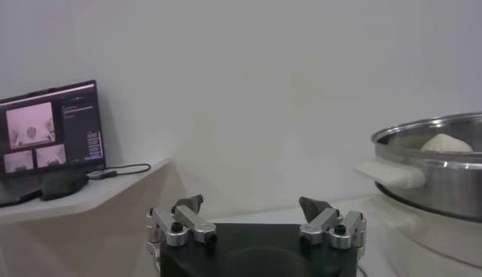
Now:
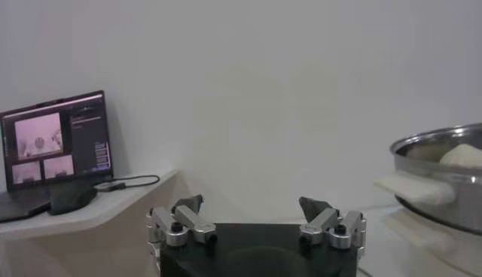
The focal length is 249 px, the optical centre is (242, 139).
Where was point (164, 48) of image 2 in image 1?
[156, 38]
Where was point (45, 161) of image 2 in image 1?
[37, 150]
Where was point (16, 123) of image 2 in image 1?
[8, 112]
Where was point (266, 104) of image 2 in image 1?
[256, 95]
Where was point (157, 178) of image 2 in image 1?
[149, 166]
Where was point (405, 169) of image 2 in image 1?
[384, 156]
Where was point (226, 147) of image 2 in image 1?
[217, 138]
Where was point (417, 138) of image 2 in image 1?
[398, 129]
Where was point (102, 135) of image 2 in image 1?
[94, 124]
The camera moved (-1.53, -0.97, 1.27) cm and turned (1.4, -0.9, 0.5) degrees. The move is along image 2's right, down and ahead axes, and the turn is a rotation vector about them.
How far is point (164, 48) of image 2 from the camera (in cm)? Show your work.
Same point in image 1: (156, 38)
Lens distortion: small
Corrected for the turn = (156, 38) rotated by (-1.4, 0.9, -0.5) degrees = (160, 46)
Disparity in x = 160 - 164 = -4 px, too small to triangulate
Estimated depth: about 70.9 cm
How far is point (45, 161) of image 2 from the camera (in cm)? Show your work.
Same point in image 1: (37, 150)
Lens distortion: small
Corrected for the turn = (37, 150) rotated by (-1.4, 0.9, -0.5) degrees = (43, 158)
Disparity in y = 158 - 161 = -3 px, too small to triangulate
Estimated depth: about 75.0 cm
